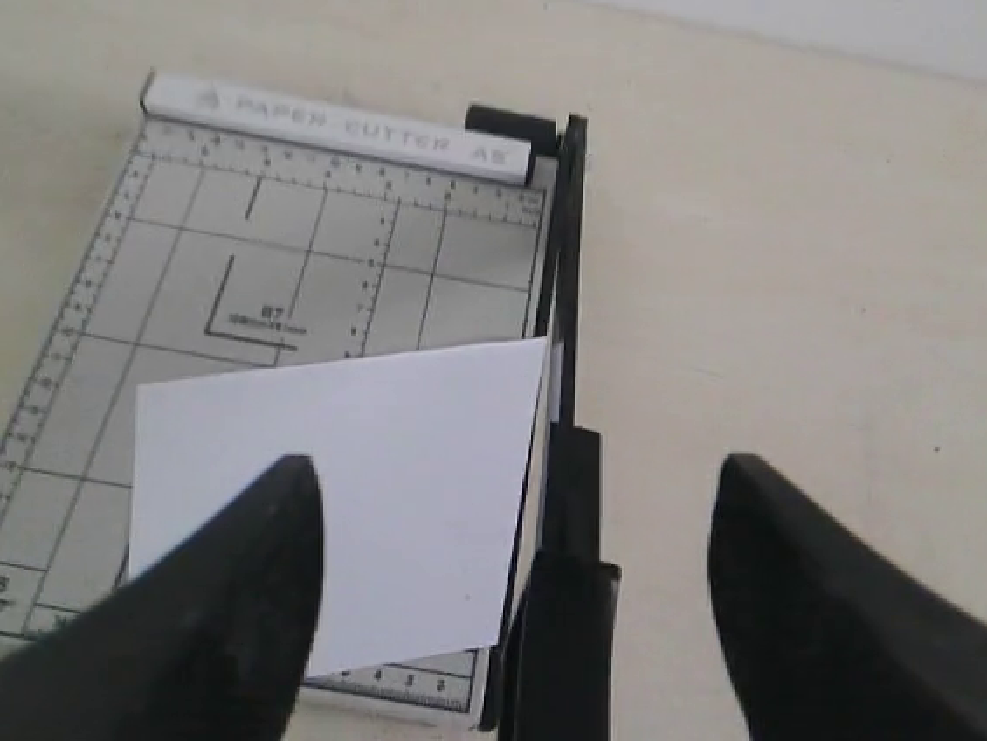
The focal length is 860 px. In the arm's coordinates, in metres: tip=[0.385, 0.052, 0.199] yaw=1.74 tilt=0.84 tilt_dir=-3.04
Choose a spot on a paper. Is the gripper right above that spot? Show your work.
Paper: at (416, 439)
Where the gripper would land: (463, 642)
Offset right in the picture ~ -0.021 m
Offset up in the picture ~ 0.067 m
Picture right, in the arm's axes = (cos(yaw), sin(yaw)) = (cos(1.74), sin(1.74)) = (-0.168, 0.986)
Picture up, in the arm's axes = (-sin(yaw), cos(yaw)) = (-0.986, -0.168)
Move = offset right * picture right + offset up * picture up = -0.021 * (-0.168, 0.986) + 0.067 * (-0.986, -0.168) = (-0.063, -0.032) m
New position = tip + move = (0.385, 0.052) + (-0.063, -0.032) = (0.322, 0.020) m
Distance to move = sqrt((-0.063)**2 + (-0.032)**2) = 0.071 m
Lined up (within 0.02 m)? 0.071 >= 0.02, so no
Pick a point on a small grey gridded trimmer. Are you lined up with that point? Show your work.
Small grey gridded trimmer: at (276, 229)
Where the gripper would land: (463, 642)
Offset right in the picture ~ -0.082 m
Offset up in the picture ~ 0.154 m
Picture right, in the arm's axes = (cos(yaw), sin(yaw)) = (cos(1.74), sin(1.74)) = (-0.168, 0.986)
Picture up, in the arm's axes = (-sin(yaw), cos(yaw)) = (-0.986, -0.168)
Move = offset right * picture right + offset up * picture up = -0.082 * (-0.168, 0.986) + 0.154 * (-0.986, -0.168) = (-0.138, -0.107) m
New position = tip + move = (0.385, 0.052) + (-0.138, -0.107) = (0.247, -0.055) m
Distance to move = sqrt((-0.138)**2 + (-0.107)**2) = 0.175 m
Lined up (within 0.02 m)? 0.175 >= 0.02, so no
